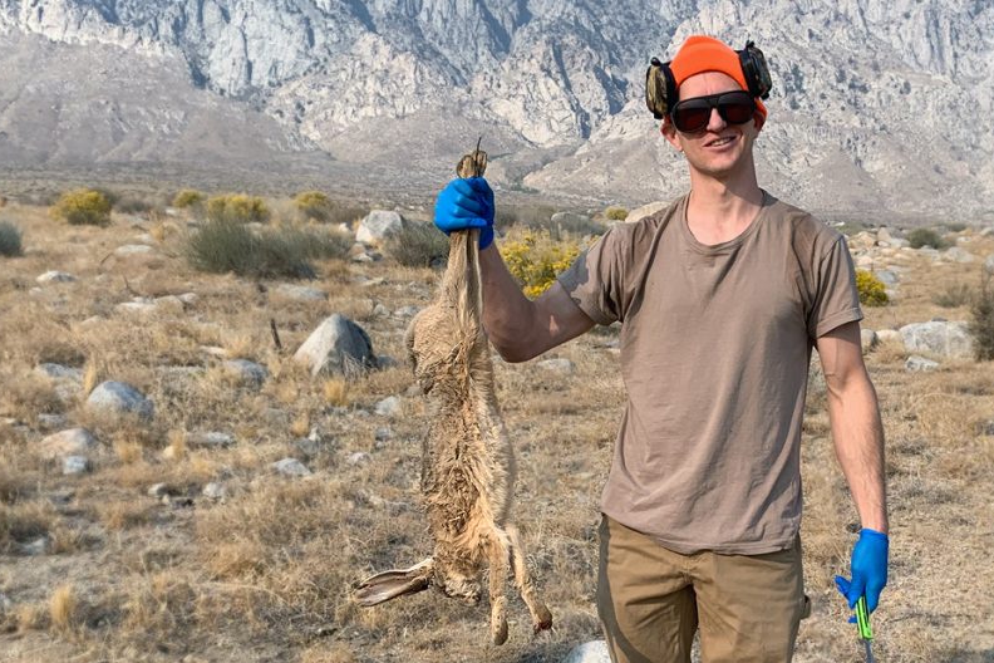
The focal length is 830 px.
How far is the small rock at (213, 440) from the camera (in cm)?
657.4
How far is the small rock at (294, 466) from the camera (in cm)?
604.3
